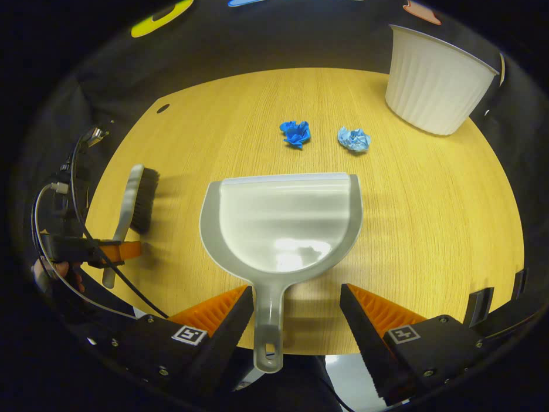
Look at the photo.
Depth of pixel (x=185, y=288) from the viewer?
23.4 centimeters.
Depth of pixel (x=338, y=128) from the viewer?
31.0 centimeters.
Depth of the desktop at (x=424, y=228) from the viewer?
20.2 centimeters.
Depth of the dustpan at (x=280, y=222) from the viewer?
23.9 centimeters.
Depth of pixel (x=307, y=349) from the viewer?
17.0 centimeters.
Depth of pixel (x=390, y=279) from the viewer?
18.6 centimeters.
